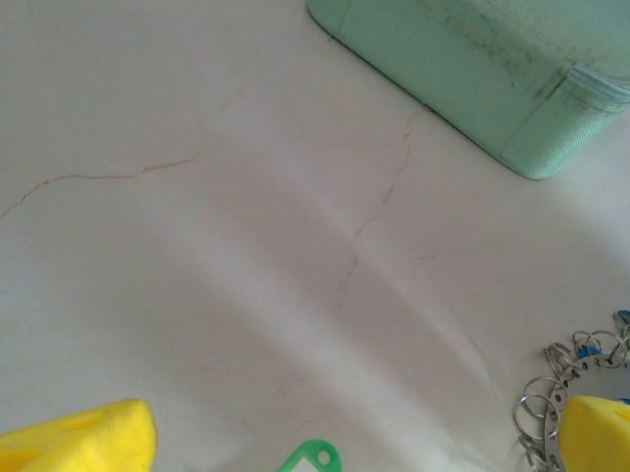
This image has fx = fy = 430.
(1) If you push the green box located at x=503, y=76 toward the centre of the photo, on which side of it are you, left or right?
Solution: Right.
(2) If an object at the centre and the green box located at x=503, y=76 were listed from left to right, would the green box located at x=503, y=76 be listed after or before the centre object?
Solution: After.
